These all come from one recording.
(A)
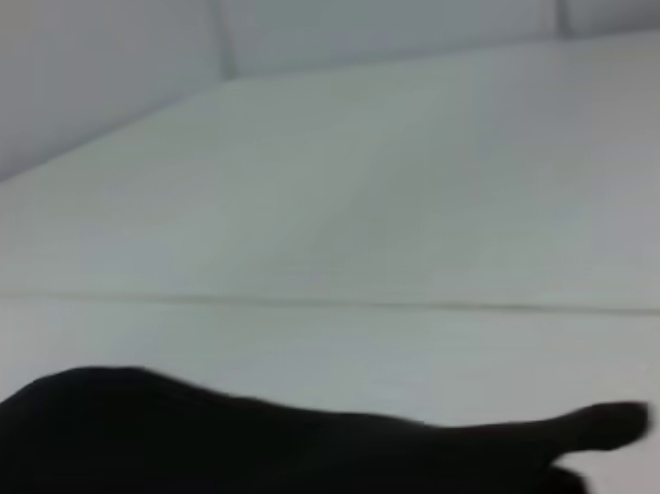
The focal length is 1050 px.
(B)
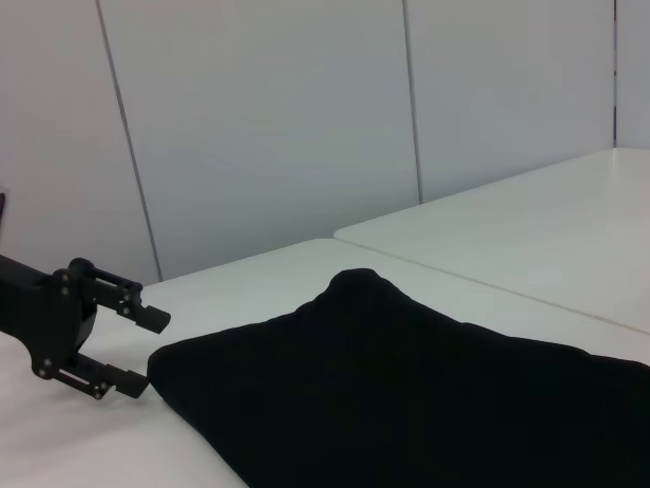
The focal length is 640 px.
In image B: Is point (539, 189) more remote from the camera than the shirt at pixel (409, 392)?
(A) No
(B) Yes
B
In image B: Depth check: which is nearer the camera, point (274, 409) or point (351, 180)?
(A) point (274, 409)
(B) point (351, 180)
A
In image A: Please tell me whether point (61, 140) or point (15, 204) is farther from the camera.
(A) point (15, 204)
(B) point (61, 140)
B
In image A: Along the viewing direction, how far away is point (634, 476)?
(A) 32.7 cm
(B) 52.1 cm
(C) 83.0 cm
A
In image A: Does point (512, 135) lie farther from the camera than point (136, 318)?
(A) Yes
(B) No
A
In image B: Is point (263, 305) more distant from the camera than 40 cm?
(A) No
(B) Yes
B
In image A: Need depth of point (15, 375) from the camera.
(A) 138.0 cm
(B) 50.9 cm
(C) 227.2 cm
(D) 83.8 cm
B
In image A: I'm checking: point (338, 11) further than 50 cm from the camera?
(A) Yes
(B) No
A
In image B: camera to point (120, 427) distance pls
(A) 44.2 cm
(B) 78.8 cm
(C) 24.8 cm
A
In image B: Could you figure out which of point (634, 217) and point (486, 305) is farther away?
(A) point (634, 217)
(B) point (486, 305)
A
